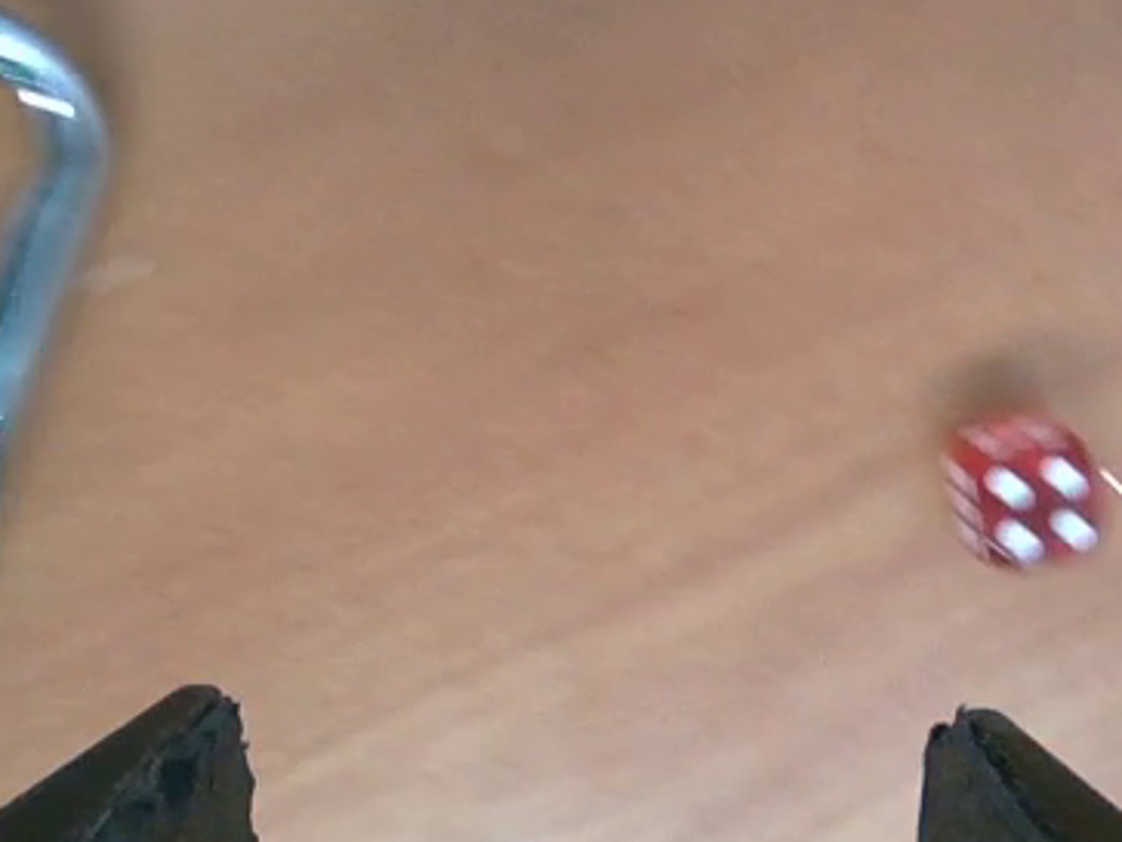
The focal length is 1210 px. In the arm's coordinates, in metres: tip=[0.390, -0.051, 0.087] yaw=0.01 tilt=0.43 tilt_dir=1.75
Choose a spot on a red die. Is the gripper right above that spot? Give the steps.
Red die: pixel (1024, 482)
Going straight down, the gripper lands at: (643, 534)
Offset right in the image ≈ 0.050 m
Offset up in the image ≈ 0.010 m
Image right, in the arm's axes = (cos(yaw), sin(yaw)) = (cos(0.01), sin(0.01)) = (1.000, 0.010)
Image up, in the arm's axes = (-sin(yaw), cos(yaw)) = (-0.010, 1.000)
Move = offset right * image right + offset up * image up = 0.050 * (1.000, 0.010) + 0.010 * (-0.010, 1.000) = (0.050, 0.011) m
Goal = tip + move = (0.390, -0.051) + (0.050, 0.011) = (0.440, -0.040) m
Distance to move = sqrt(0.050^2 + 0.011^2) = 0.051 m
Lined up (within 0.02 m)? 0.051 >= 0.02, so no
